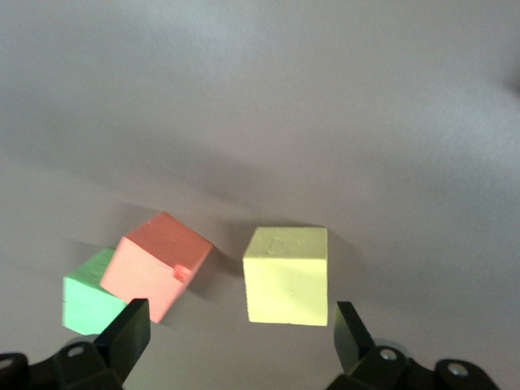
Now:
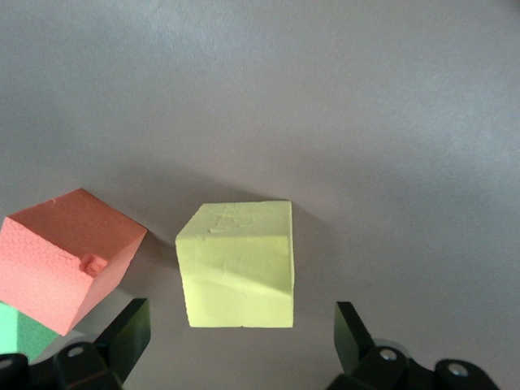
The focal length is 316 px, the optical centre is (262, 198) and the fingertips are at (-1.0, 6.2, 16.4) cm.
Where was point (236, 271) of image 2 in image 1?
[286, 282]
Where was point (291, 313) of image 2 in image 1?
[325, 315]
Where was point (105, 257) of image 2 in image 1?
[188, 267]
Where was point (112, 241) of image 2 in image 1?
[190, 254]
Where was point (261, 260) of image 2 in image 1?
[304, 275]
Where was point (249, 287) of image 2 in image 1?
[295, 294]
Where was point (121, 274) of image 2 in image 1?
[191, 278]
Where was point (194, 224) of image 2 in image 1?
[255, 246]
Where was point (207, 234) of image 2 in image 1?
[266, 255]
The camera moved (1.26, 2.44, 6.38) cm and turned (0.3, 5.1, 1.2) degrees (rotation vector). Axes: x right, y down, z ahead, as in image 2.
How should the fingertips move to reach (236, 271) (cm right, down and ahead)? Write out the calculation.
In image 1: (286, 282)
Lens distortion: small
With the camera's turn undone = (286, 282) rotated by (-0.3, -5.1, -1.2) degrees = (260, 283)
Disparity in x = 260 − 236 = 24 px
Pixels from centre = 260 − 262 = -2 px
Depth = (focal length × move right − pixels from centre × move ahead) / disparity = (316 × 1.26 − (-2) × 6.38) / 24 = (398.16 − (-12.76)) / 24 = 410.92 / 24 = 17.1 cm
Right of the camera = (x − centre x) × depth / focal length = (236 − 262) × 17.1 / 316 = -1.4 cm
Down from the camera = (y − centre y) × depth / focal length = (271 − 198) × 17.1 / 316 = 4.0 cm
From the fingertips = (right, down, depth) − fingertips = (-1.4, 4.0, 17.1) − (-1.0, 6.2, 16.4) = (-0.4, -2.2, 0.7) cm
Between the fingers? no
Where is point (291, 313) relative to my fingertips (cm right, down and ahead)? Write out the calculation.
In image 1: (325, 315)
Lens distortion: small
With the camera's turn undone = (325, 315) rotated by (-0.3, -5.1, -1.2) degrees = (299, 314)
Disparity in x = 299 − 291 = 8 px, too small to triangulate
Depth by eye ≈ 17.9 cm
Right of the camera = (x − centre x) × depth / focal length = (291 − 262) × 17.9 / 316 = 1.6 cm
Down from the camera = (y − centre y) × depth / focal length = (313 − 198) × 17.9 / 316 = 6.5 cm
From the fingertips = (right, down, depth) − fingertips = (1.6, 6.5, 17.9) − (-1.0, 6.2, 16.4) = (2.6, 0.3, 1.5) cm
Between the fingers? maybe
